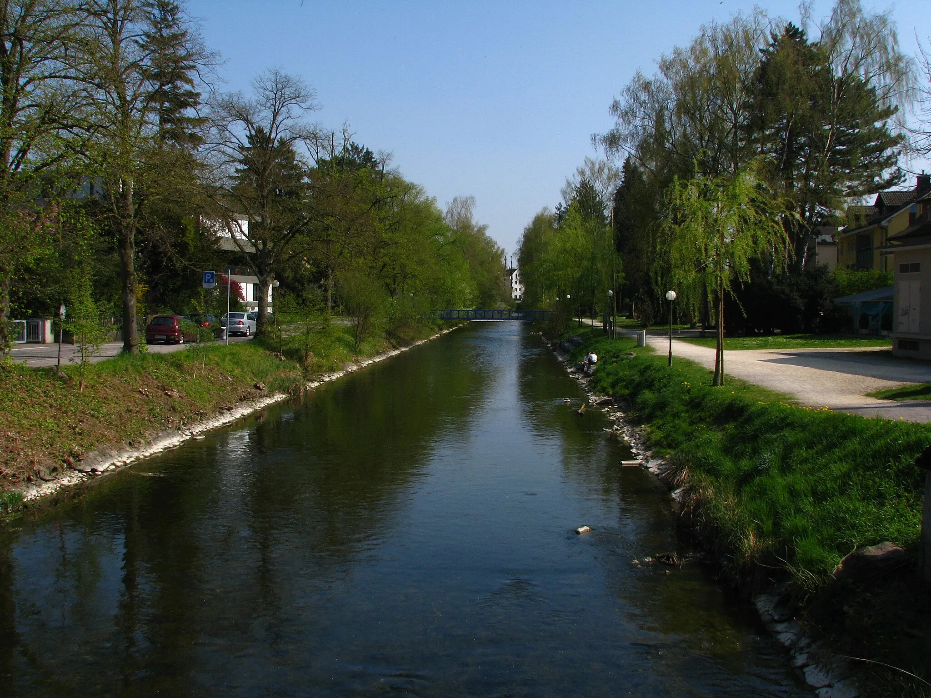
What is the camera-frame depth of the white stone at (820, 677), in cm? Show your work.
Edge pixels: (804, 675), (831, 675)
Physical span across the view ≈ 26.3 cm
Apparent span = 831 − 804 = 27 px
Focal length ≈ 730 px
Depth = focal length × physical span ÷ apparent span = 730 × 26.3 ÷ 27 = 711.1 cm
